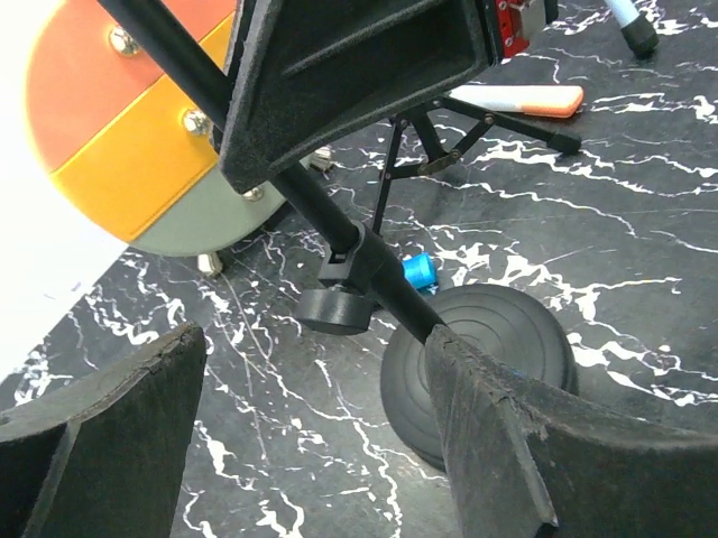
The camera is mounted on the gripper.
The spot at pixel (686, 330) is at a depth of 26 centimetres.
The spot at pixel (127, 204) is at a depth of 38 centimetres.
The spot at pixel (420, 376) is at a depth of 30 centimetres.
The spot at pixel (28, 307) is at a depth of 57 centimetres.
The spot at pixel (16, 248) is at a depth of 54 centimetres.
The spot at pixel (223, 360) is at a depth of 40 centimetres.
